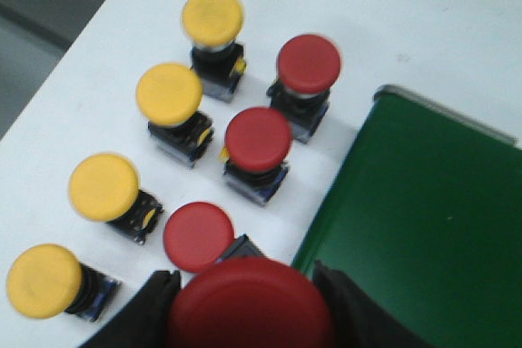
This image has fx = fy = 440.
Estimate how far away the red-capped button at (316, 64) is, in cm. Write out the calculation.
True size ≈ 3.7 cm
Edge pixels: (277, 64), (340, 64)
Apparent size = 340 - 277 = 63 px
Depth = focal length * true size / apparent size = 440 * 3.7 / 63 = 25.8 cm
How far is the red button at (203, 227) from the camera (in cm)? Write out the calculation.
True size ≈ 3.7 cm
Edge pixels: (171, 260), (222, 209)
Apparent size = sqrt((222 - 171)^2 + (260 - 209)^2) = 72 px
Depth = focal length * true size / apparent size = 440 * 3.7 / 72 = 22.6 cm
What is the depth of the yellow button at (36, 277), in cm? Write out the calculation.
True size ≈ 3.8 cm
Edge pixels: (12, 265), (75, 297)
Apparent size = sqrt((75 - 12)^2 + (297 - 265)^2) = 71 px
Depth = focal length * true size / apparent size = 440 * 3.8 / 71 = 23.5 cm
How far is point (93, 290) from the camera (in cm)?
26.7
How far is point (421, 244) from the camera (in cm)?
23.6
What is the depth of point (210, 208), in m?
0.236
